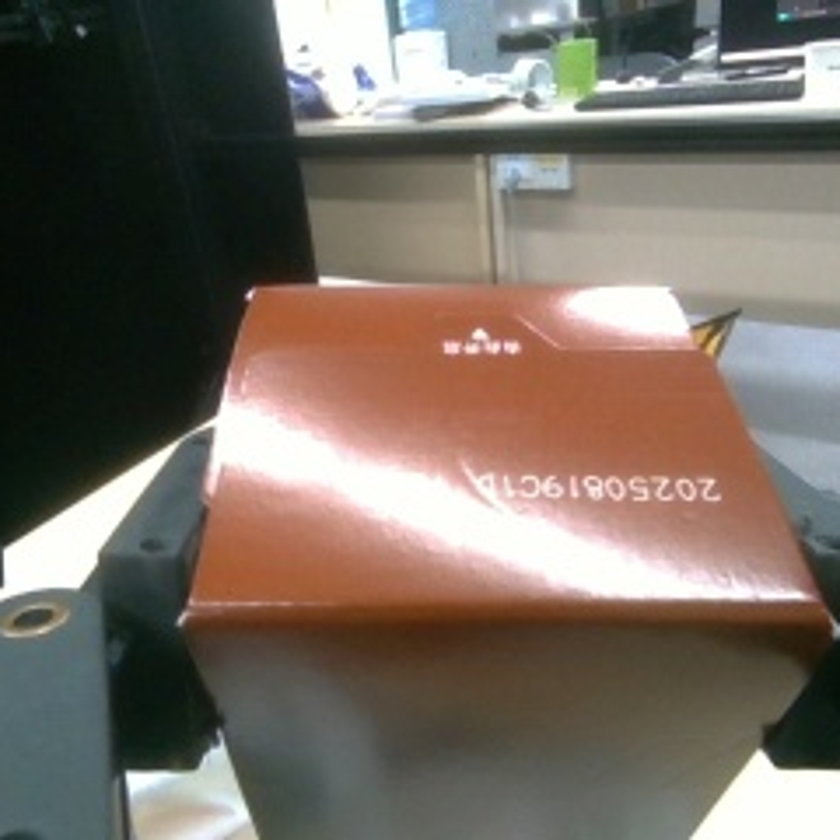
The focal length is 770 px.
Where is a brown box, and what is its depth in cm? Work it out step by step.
Location: (509, 621)
Opposite edges: (201, 563), (803, 563)
Size in pixels = 803 − 201 = 602 px
True size ≈ 5.3 cm
Distance = focal length × true size ÷ size in pixels = 770 × 5.3 ÷ 602 = 6.8 cm
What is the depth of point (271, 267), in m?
1.554
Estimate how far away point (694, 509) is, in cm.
7.1
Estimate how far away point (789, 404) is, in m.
1.830
